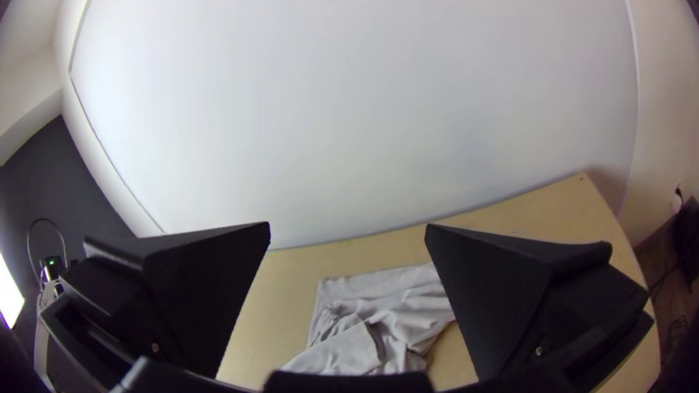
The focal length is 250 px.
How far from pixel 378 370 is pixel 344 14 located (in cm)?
60.1

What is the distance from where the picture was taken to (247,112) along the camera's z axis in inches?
20.41

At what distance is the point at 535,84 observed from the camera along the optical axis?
35.9 cm

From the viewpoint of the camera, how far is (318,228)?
2.210 feet

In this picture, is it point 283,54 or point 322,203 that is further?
point 322,203

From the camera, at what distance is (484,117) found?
0.42 meters

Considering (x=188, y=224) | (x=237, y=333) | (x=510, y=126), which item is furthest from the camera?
(x=188, y=224)

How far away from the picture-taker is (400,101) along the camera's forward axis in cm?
44.4

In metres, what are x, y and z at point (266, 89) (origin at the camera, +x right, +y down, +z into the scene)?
(-0.167, -0.159, 0.480)

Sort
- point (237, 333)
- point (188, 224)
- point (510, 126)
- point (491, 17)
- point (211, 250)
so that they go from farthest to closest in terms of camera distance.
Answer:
point (188, 224), point (237, 333), point (510, 126), point (491, 17), point (211, 250)

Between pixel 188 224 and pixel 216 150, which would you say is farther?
pixel 188 224

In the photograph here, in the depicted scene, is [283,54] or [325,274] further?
[325,274]

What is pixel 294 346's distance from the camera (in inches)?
16.25

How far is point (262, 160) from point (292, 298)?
1.138 feet

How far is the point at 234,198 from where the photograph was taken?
2.237 ft

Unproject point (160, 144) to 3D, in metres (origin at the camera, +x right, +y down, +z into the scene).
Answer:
(-0.608, -0.070, 0.643)

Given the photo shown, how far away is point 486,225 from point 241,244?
1.632 ft

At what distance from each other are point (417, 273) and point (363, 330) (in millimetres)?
152

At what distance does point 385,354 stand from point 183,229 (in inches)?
37.54

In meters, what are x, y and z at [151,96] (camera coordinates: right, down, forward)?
(-0.577, -0.205, 0.546)

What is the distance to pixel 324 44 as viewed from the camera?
0.41m

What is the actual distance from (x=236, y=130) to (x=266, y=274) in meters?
0.42

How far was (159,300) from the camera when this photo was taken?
4.1 centimetres
